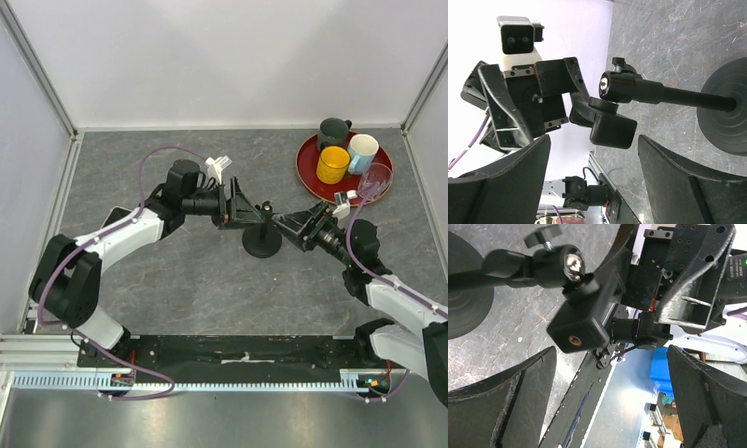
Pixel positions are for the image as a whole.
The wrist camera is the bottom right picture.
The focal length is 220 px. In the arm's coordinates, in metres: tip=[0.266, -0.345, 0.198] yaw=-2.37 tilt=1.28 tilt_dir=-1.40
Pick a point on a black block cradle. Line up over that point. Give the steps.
Black block cradle: pixel (583, 331)
Spot straight below the gripper: (460, 342)
Offset right in the picture: about -0.026 m, ignoring height (the point only appears right of the landing spot because of the viewpoint)
Offset up in the picture: about 0.012 m
Picture right, in the arm's axes = (cos(yaw), sin(yaw)) = (cos(-2.37), sin(-2.37)) = (-0.717, -0.697)
Picture up, in the arm's axes = (-sin(yaw), cos(yaw)) = (0.697, -0.717)
Move = offset right * picture right + offset up * picture up = -0.026 * (-0.717, -0.697) + 0.012 * (0.697, -0.717) = (0.027, 0.010) m
Goal = tip + move = (0.266, -0.345) + (0.027, 0.010) = (0.293, -0.335) m
Distance to move = sqrt(0.027^2 + 0.010^2) = 0.029 m
Lined up before moving (within 0.02 m)? 0.029 >= 0.02, so no
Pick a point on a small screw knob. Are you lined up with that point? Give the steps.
Small screw knob: pixel (543, 235)
Spot straight below the gripper: (460, 342)
Offset right in the picture: about -0.041 m, ignoring height (the point only appears right of the landing spot because of the viewpoint)
Offset up in the picture: about 0.068 m
Picture right, in the arm's axes = (cos(yaw), sin(yaw)) = (cos(-2.37), sin(-2.37)) = (-0.717, -0.697)
Picture up, in the arm's axes = (-sin(yaw), cos(yaw)) = (0.697, -0.717)
Move = offset right * picture right + offset up * picture up = -0.041 * (-0.717, -0.697) + 0.068 * (0.697, -0.717) = (0.077, -0.020) m
Goal = tip + move = (0.266, -0.345) + (0.077, -0.020) = (0.343, -0.365) m
Distance to move = sqrt(0.077^2 + (-0.020)^2) = 0.080 m
Lined up (within 0.02 m)? 0.080 >= 0.02, so no
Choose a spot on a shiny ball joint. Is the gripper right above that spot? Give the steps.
Shiny ball joint: pixel (572, 263)
Spot straight below the gripper: (460, 342)
Offset right in the picture: about -0.025 m, ignoring height (the point only appears right of the landing spot because of the viewpoint)
Offset up in the picture: about 0.055 m
Picture right, in the arm's axes = (cos(yaw), sin(yaw)) = (cos(-2.37), sin(-2.37)) = (-0.717, -0.697)
Picture up, in the arm's axes = (-sin(yaw), cos(yaw)) = (0.697, -0.717)
Move = offset right * picture right + offset up * picture up = -0.025 * (-0.717, -0.697) + 0.055 * (0.697, -0.717) = (0.056, -0.022) m
Goal = tip + move = (0.266, -0.345) + (0.056, -0.022) = (0.322, -0.367) m
Distance to move = sqrt(0.056^2 + (-0.022)^2) = 0.060 m
Lined up (within 0.02 m)? 0.060 >= 0.02, so no
